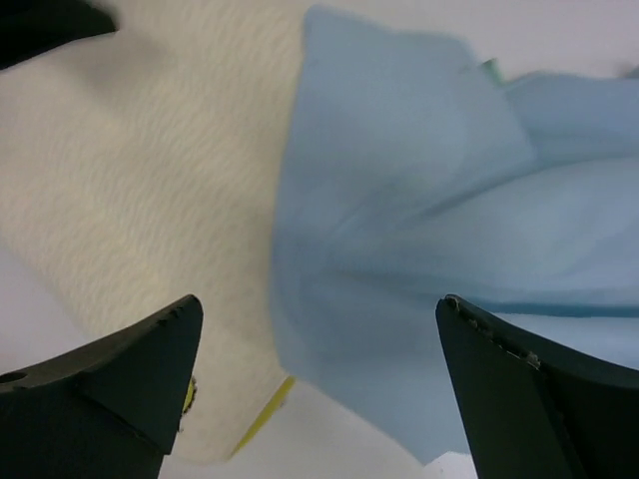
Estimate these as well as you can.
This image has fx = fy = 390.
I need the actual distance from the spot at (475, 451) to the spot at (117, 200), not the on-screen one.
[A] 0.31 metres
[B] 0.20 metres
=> [A] 0.31 metres
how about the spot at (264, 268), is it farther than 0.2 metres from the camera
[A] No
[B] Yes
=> [B] Yes
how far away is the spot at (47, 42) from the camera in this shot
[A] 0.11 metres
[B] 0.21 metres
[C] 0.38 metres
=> [B] 0.21 metres
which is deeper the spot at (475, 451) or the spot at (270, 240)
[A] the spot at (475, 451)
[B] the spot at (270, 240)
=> [B] the spot at (270, 240)
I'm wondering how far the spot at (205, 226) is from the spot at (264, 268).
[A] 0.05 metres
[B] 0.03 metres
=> [A] 0.05 metres
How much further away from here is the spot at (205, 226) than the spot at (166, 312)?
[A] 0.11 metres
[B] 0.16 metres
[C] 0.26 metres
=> [B] 0.16 metres
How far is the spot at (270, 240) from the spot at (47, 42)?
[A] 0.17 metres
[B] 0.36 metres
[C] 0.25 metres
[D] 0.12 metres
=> [A] 0.17 metres
